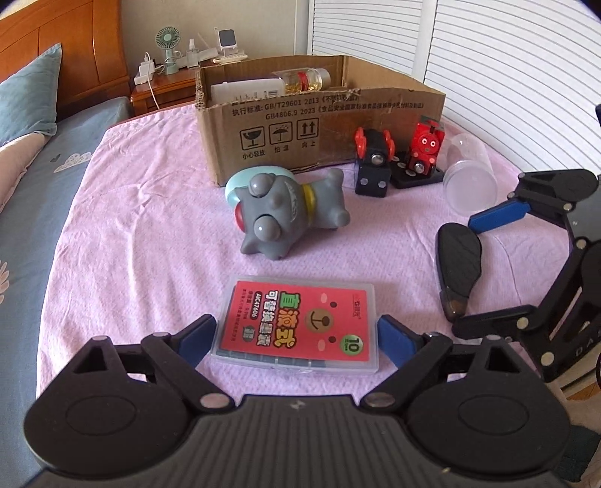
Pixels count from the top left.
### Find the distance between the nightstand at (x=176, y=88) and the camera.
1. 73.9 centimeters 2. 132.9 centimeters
1

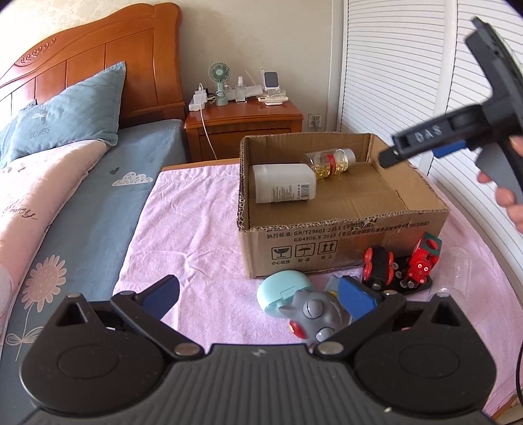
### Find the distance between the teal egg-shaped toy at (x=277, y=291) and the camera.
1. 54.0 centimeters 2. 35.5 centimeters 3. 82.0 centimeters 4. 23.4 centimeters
4

